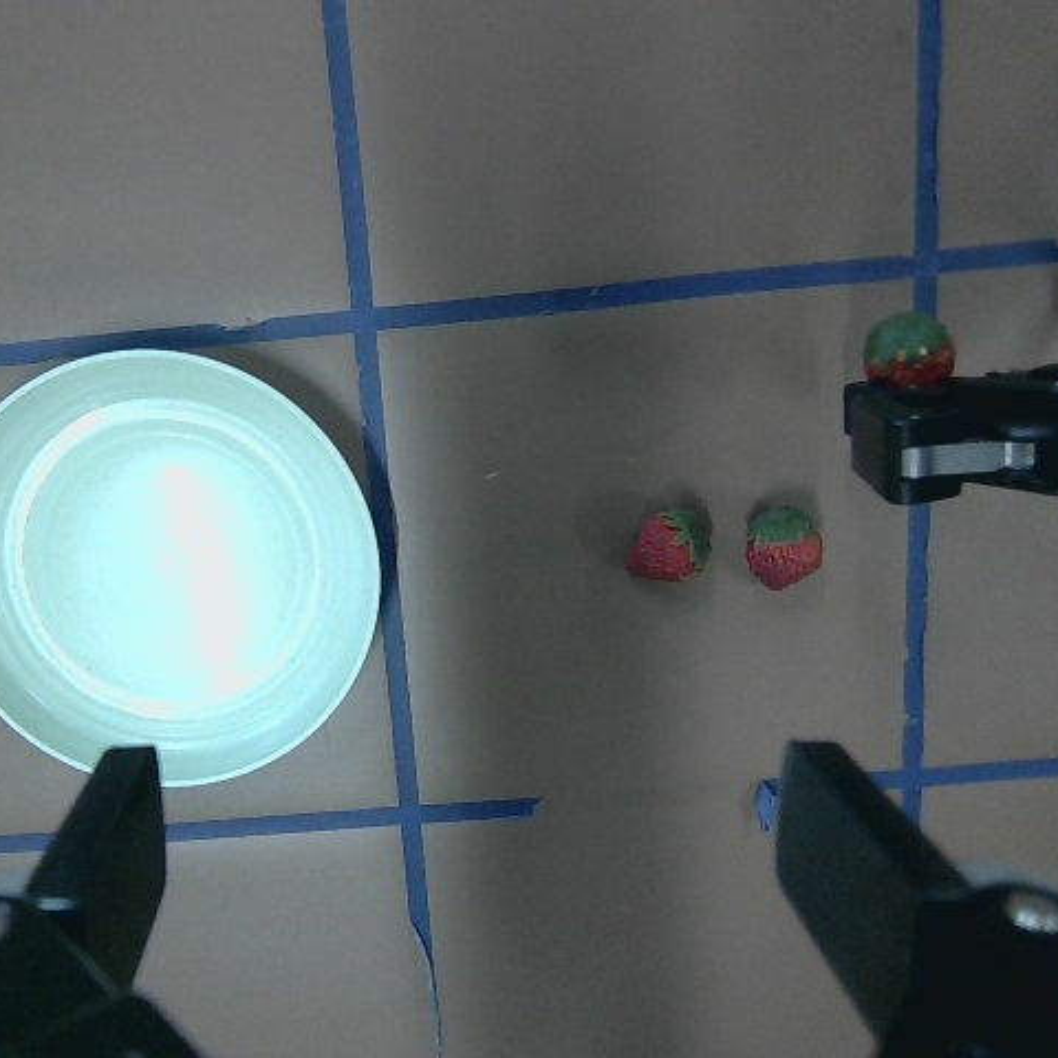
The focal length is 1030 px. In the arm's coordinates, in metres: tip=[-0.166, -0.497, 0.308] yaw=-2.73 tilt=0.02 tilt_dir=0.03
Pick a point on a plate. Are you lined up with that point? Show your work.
Plate: at (159, 578)
Spot straight below the gripper: (447, 476)
Error right in the image ≈ -0.131 m
Error up in the image ≈ -0.044 m
Image right, in the arm's axes = (cos(yaw), sin(yaw)) = (cos(-2.73), sin(-2.73)) = (-0.916, -0.400)
Image up, in the arm's axes = (-sin(yaw), cos(yaw)) = (0.400, -0.916)
Move = error right × image right + error up × image up = -0.131 × (-0.916, -0.400) + (-0.044) × (0.400, -0.916) = (0.102, 0.093) m
Goal = tip + move = (-0.166, -0.497) + (0.102, 0.093) = (-0.064, -0.404) m
Distance to move = √(0.102² + 0.093²) = 0.138 m
Lined up (within 0.02 m)? 0.138 ≥ 0.02, so no
